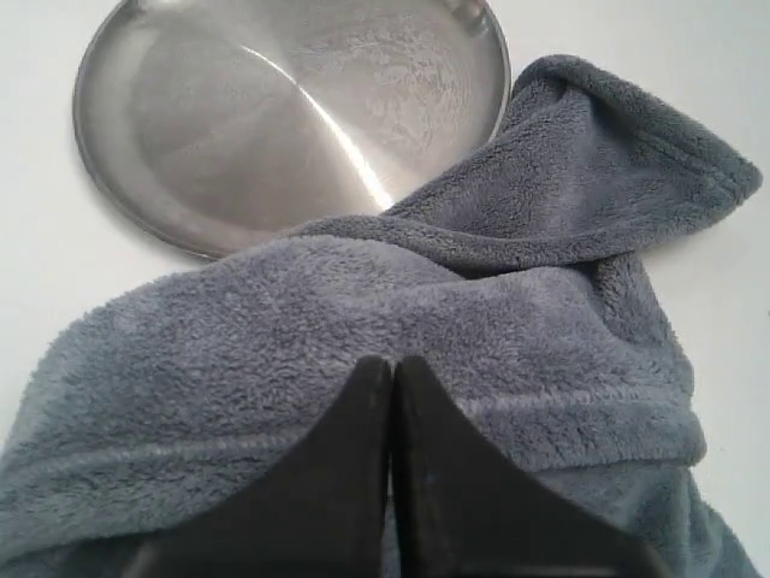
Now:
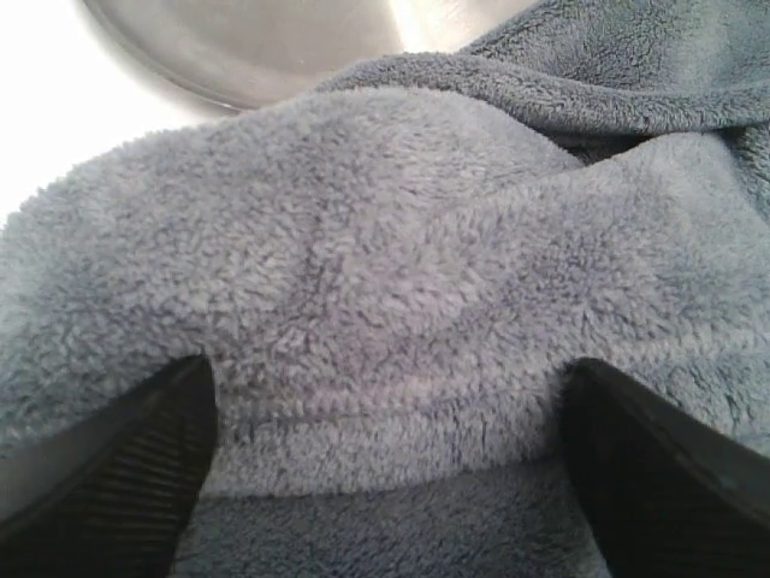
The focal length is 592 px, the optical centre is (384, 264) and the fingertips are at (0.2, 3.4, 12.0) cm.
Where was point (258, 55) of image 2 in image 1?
[231, 217]
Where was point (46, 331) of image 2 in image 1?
[81, 391]
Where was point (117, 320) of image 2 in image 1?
[127, 377]
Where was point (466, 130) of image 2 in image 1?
[381, 260]
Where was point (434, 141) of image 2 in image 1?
[355, 267]
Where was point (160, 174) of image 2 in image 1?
[168, 297]
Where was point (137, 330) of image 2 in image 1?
[140, 380]
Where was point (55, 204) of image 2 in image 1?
[96, 320]
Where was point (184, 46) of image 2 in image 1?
[171, 212]
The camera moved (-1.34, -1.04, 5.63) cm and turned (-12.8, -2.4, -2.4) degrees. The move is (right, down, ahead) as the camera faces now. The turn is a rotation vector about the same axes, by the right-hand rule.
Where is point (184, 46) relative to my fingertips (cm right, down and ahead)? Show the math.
In image 1: (171, 212)
Lens distortion: small, but the parallax is too slight for a reliable depth
Depth by eye ≈ 26.1 cm
Right of the camera ≈ -8.7 cm
Down from the camera ≈ -9.5 cm
Offset = (right, down, depth) - fingertips = (-8.7, -9.5, 26.1) - (0.2, 3.4, 12.0) = (-8.9, -12.9, 14.1) cm
Between the fingers? no
